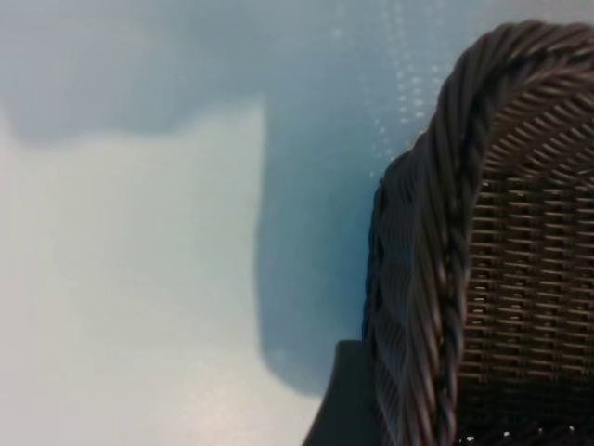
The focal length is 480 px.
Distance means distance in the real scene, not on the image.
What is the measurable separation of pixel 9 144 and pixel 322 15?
0.382 feet

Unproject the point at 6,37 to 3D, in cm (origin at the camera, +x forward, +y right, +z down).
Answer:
(15.6, -9.6, -5.6)

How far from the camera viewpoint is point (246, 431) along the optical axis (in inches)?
7.46

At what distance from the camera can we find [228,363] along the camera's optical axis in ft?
0.60

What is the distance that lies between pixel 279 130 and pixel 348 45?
40 mm

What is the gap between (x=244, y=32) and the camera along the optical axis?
169 mm

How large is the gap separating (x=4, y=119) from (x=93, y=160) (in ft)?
0.10

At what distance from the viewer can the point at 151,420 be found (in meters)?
0.18

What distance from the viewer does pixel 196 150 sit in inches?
6.77

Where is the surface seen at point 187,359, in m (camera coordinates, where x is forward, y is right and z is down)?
(0.181, -0.043, 0.056)

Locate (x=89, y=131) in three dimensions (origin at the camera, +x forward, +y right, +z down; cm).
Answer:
(16.5, -7.3, -2.7)

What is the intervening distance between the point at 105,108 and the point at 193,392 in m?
0.11

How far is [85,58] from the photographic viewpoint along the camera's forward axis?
161 millimetres

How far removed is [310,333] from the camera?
0.617ft

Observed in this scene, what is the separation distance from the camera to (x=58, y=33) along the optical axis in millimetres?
159

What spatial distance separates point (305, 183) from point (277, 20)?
5.9cm

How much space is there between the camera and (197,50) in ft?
0.55

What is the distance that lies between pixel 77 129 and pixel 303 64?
82 mm
